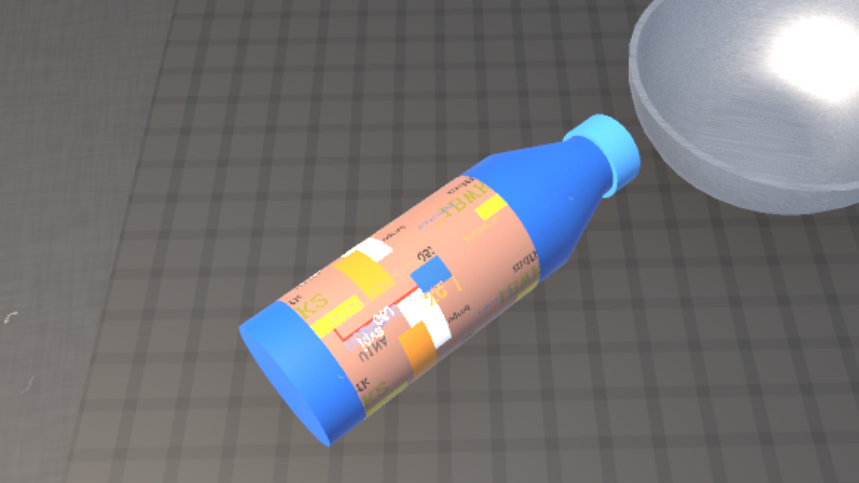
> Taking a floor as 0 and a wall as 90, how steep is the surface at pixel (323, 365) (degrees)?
approx. 32°
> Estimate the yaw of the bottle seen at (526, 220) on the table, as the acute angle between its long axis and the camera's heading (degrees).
approx. 53°
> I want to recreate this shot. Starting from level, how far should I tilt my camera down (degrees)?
approx. 54°
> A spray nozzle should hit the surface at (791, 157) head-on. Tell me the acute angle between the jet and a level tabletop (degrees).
approx. 90°
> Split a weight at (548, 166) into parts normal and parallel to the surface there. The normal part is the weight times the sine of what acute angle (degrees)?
approx. 69°
